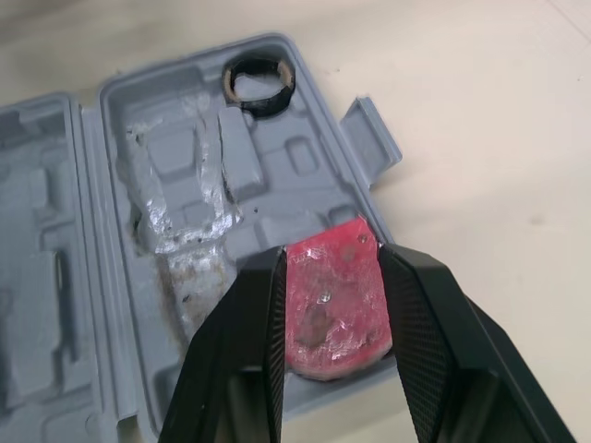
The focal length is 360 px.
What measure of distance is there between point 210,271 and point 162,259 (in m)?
0.03

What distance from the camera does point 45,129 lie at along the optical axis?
209 millimetres

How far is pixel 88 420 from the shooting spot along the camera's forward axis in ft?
0.48

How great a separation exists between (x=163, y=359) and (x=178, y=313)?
0.02 metres

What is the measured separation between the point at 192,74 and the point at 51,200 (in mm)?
107

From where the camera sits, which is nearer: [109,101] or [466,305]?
[466,305]

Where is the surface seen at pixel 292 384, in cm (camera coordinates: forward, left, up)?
(14.8, 0.2, -6.7)

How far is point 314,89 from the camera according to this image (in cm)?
20.5

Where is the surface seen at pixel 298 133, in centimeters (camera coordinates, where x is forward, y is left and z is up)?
(20.3, -0.1, 5.0)

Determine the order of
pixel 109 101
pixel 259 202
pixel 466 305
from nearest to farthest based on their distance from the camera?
1. pixel 466 305
2. pixel 259 202
3. pixel 109 101

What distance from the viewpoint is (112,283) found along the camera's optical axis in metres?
0.17

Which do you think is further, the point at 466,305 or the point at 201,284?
the point at 201,284

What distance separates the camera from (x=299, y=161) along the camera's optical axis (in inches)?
7.70

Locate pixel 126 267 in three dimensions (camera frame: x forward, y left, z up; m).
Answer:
(0.171, 0.080, -0.021)

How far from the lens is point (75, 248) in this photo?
17.6 cm

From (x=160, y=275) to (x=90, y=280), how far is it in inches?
1.22

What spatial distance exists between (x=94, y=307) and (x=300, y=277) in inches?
3.65

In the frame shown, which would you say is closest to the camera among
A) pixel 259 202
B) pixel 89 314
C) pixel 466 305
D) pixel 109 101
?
pixel 466 305

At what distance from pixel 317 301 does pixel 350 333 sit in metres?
0.02

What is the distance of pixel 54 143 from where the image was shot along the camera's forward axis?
0.21 meters

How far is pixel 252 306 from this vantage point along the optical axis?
7.0 centimetres

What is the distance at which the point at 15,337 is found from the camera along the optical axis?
159 millimetres

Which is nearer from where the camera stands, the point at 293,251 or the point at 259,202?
the point at 293,251
